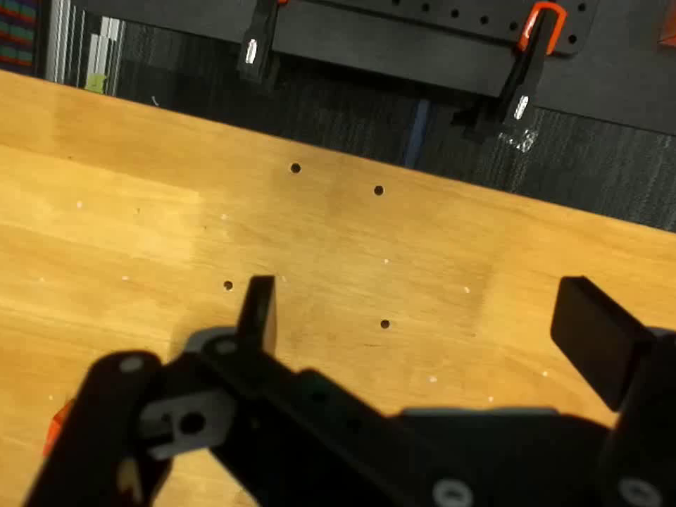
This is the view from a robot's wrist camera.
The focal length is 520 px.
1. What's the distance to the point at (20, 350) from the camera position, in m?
0.527
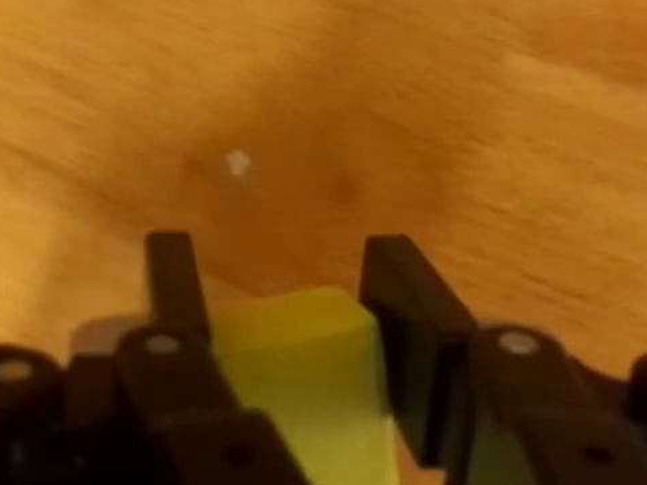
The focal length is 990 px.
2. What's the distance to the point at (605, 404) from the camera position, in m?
0.130
